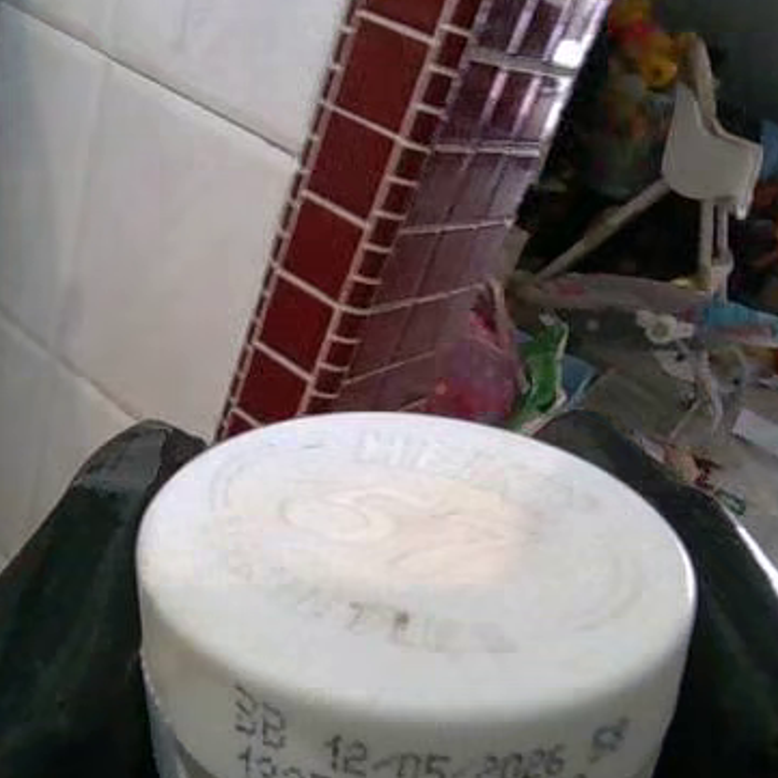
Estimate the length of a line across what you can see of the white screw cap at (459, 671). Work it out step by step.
True span ≈ 3.6 cm
Edges: (143, 671), (682, 671)
Apparent span = 682 − 143 = 539 px
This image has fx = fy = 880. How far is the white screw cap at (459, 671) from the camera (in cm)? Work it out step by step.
Depth = focal length × true span / apparent span = 880 × 3.6 / 539 = 5.9 cm
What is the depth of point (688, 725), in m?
0.06
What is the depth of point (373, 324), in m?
0.48
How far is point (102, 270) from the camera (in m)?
0.62
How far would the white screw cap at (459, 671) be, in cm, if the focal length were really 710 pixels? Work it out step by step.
Depth = focal length × true span / apparent span = 710 × 3.6 / 539 = 4.7 cm
